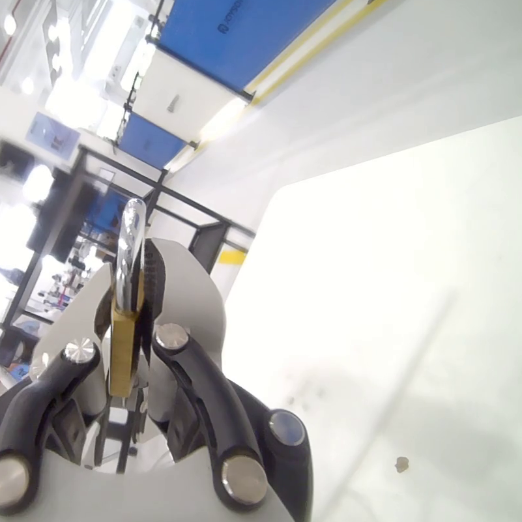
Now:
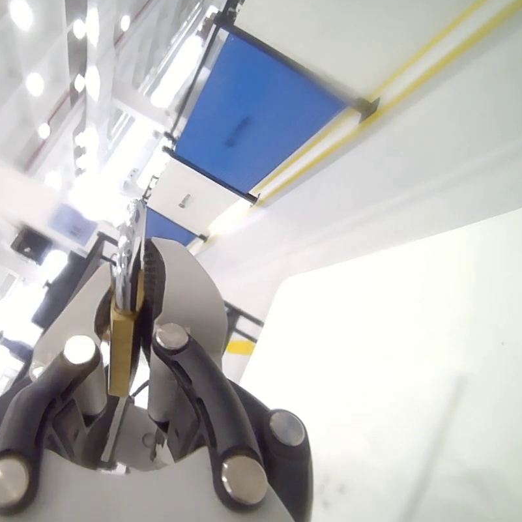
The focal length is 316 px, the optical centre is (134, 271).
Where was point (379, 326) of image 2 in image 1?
[372, 238]
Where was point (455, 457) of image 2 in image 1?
[437, 370]
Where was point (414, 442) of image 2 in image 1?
[396, 354]
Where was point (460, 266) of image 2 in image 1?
[467, 173]
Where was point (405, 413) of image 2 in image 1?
[390, 325]
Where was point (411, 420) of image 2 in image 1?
[395, 332]
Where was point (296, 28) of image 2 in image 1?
out of view
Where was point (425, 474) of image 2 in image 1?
[404, 384]
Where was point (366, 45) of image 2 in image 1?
out of view
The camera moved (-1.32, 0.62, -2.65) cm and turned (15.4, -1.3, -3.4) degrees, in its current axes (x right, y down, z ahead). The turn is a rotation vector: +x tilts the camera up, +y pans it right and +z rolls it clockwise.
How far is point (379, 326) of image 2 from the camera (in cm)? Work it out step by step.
In image 1: (372, 238)
Lens distortion: too large to triangulate
Depth by eye ≈ 39.7 cm
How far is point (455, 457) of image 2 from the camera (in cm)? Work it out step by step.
In image 1: (437, 370)
Lens distortion: too large to triangulate
Depth by eye ≈ 24.1 cm
